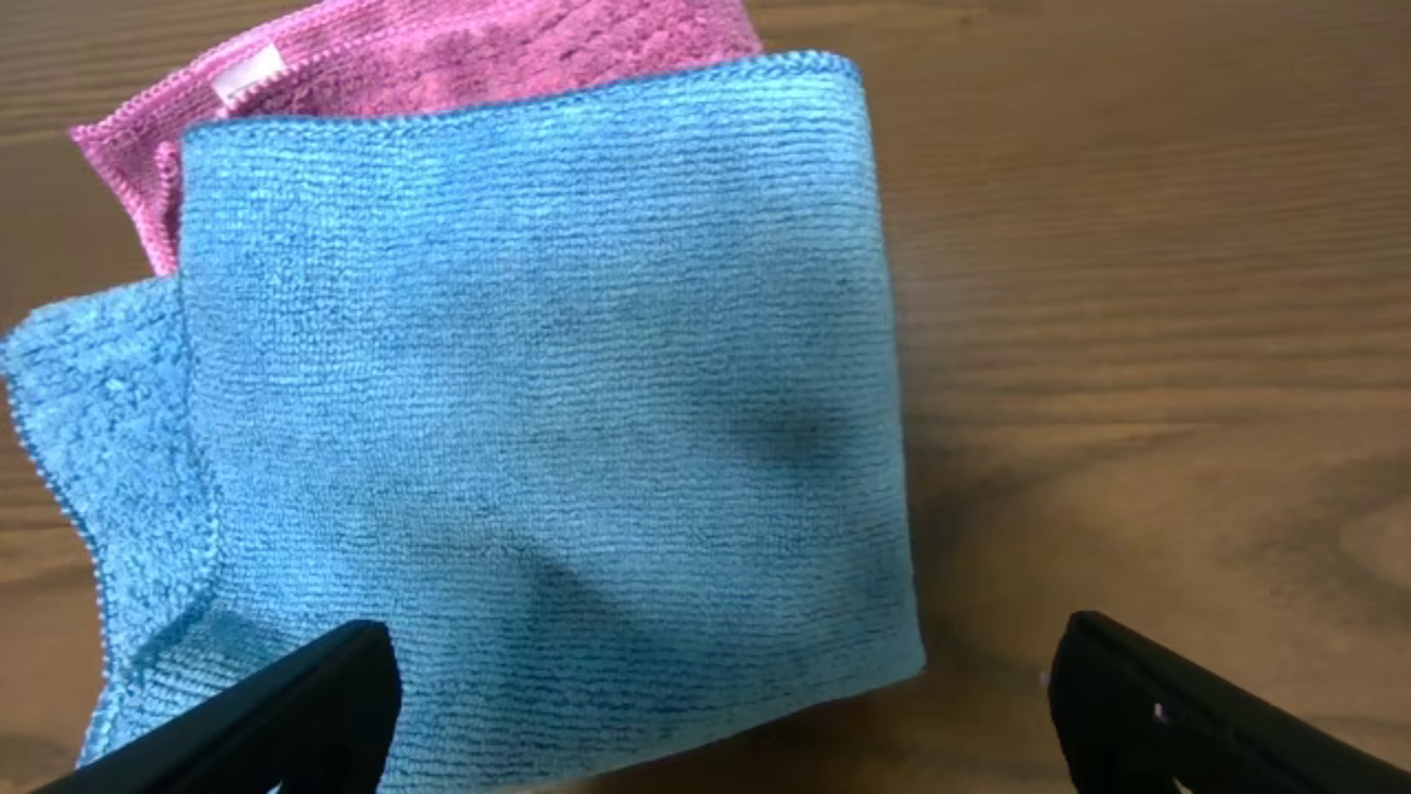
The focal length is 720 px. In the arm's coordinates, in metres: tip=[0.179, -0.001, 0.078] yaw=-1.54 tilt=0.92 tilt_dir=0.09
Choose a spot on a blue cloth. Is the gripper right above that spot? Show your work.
Blue cloth: pixel (488, 415)
Where the gripper would land: (720, 682)
Error right in the picture: about -0.043 m
Error up in the picture: about 0.045 m
Picture right, in the arm's axes = (cos(yaw), sin(yaw)) = (cos(-1.54), sin(-1.54)) = (0.031, -1.000)
Picture up, in the arm's axes = (-sin(yaw), cos(yaw)) = (1.000, 0.031)
Move = error right * picture right + error up * picture up = -0.043 * (0.031, -1.000) + 0.045 * (1.000, 0.031) = (0.044, 0.044) m
Target = tip + move = (0.179, -0.001) + (0.044, 0.044) = (0.223, 0.043) m
Distance to move = sqrt(0.044^2 + 0.044^2) = 0.062 m
Lined up (within 0.02 m)? 0.062 >= 0.02, so no
